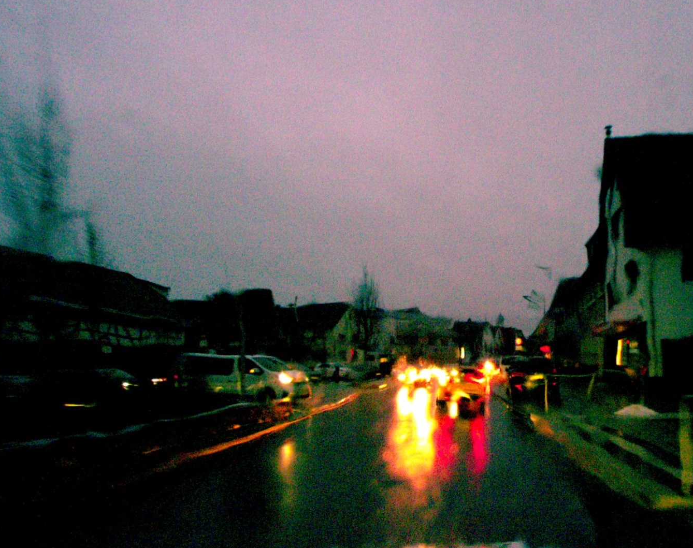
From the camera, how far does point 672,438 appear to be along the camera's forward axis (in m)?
7.31

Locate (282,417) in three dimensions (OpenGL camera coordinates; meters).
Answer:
(-1.82, -4.21, -15.32)

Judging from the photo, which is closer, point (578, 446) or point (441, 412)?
point (578, 446)

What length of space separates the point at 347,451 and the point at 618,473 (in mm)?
4718

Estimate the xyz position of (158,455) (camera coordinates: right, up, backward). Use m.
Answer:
(-3.06, -3.04, -9.04)

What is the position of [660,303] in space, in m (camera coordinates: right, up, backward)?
(11.09, -0.86, -16.00)

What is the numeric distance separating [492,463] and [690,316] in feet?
43.4

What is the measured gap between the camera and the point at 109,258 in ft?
57.2

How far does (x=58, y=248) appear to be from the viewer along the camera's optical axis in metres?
9.36

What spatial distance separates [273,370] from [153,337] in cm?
3226

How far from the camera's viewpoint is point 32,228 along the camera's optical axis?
893cm

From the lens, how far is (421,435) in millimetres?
10105

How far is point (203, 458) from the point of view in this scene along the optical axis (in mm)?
9382

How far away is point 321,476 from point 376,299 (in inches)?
1103

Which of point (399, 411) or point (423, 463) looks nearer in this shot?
point (423, 463)

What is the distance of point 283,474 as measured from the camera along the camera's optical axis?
7058 millimetres

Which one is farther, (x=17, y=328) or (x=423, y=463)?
(x=17, y=328)

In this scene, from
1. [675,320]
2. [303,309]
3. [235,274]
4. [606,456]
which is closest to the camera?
[606,456]

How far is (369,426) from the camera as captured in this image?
12.1m

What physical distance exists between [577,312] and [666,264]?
2136 cm

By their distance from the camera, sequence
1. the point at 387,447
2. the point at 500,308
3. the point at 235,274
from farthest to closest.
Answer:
the point at 500,308 → the point at 235,274 → the point at 387,447

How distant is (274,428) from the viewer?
1274 cm

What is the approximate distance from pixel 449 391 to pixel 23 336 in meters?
34.1
